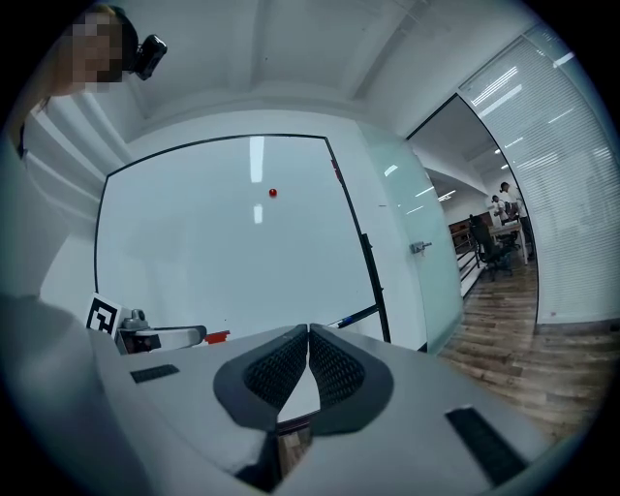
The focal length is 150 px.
What distance is there between point x=332, y=296 and point x=245, y=273 in centimetres?
Answer: ~32.3 centimeters
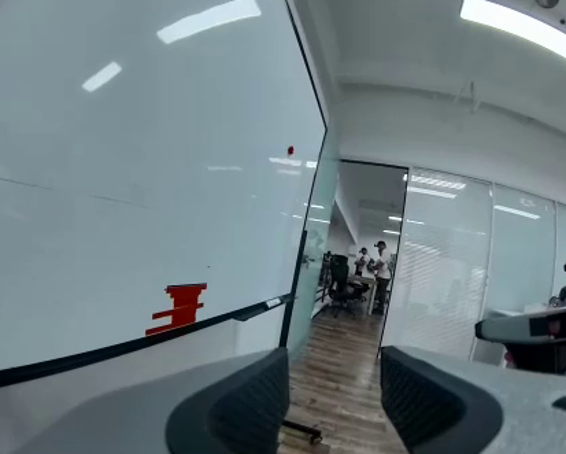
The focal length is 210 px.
What distance is there between point x=481, y=273 and point x=218, y=244 in centimetres?
Answer: ~266.1 centimeters
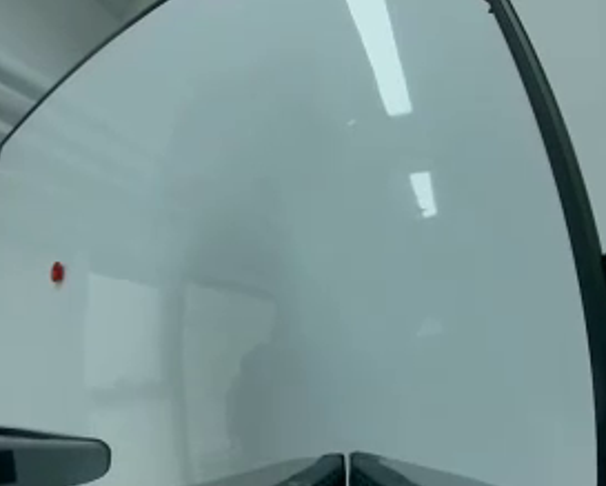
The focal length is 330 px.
What distance is there between point x=220, y=1 and point x=600, y=227 in centimetres?
Answer: ~54.1 centimeters
